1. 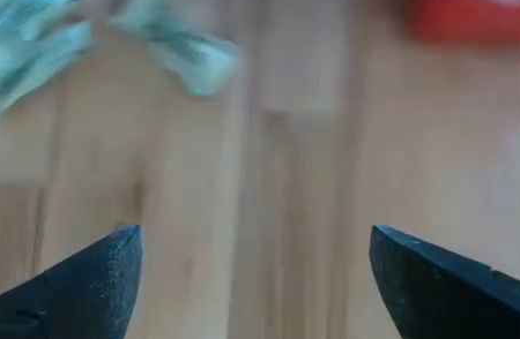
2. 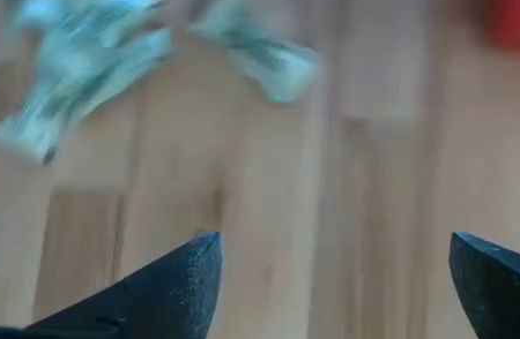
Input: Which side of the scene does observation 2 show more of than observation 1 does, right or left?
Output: Left
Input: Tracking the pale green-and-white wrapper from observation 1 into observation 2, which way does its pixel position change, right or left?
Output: Right
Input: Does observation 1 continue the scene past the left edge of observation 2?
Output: No
